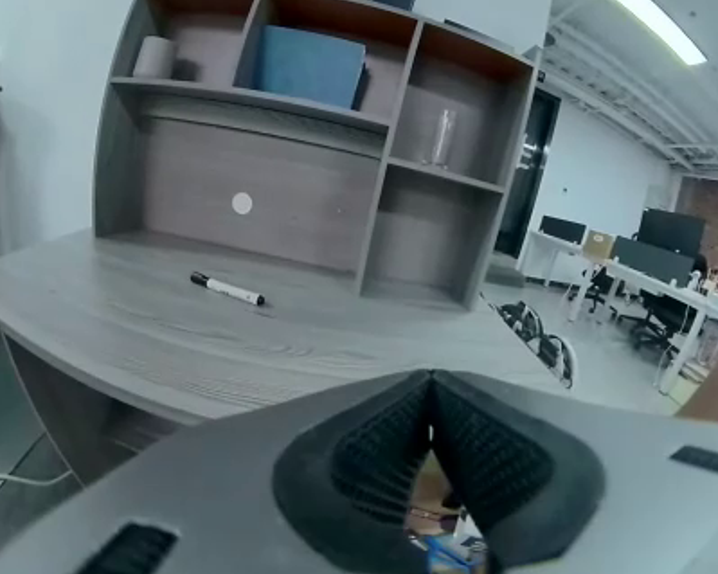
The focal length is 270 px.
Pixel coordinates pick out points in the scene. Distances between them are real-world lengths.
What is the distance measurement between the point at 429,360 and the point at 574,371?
1240mm

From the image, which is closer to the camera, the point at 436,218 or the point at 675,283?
the point at 436,218

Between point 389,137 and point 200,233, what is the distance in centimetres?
51.2

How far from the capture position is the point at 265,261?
2.059 feet

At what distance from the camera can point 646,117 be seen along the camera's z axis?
182.8cm

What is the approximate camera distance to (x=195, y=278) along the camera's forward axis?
46.4 cm

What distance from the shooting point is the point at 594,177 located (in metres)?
2.65

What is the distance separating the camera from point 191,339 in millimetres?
341

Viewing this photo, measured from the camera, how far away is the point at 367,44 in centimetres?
45.7

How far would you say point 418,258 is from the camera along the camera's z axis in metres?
0.65

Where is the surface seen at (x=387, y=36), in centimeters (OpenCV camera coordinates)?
(3.1, -51.6, 42.3)

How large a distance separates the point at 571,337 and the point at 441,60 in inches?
99.93

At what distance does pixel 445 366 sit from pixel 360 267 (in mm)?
248

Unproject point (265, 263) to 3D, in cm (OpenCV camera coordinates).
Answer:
(-21.0, -4.9, 61.7)

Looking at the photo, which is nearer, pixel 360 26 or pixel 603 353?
pixel 360 26

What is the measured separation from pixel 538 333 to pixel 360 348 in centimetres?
140.5

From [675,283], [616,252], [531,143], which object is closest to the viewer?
[675,283]

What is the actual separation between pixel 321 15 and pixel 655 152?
537.6cm

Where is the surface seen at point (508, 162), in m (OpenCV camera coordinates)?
(0.295, -0.249, 0.450)

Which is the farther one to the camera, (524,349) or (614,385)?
(614,385)

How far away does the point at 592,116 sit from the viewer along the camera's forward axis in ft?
7.60

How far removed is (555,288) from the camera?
3.27 meters

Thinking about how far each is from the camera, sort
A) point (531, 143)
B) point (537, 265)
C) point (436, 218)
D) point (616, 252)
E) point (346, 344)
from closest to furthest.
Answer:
point (346, 344)
point (436, 218)
point (616, 252)
point (531, 143)
point (537, 265)
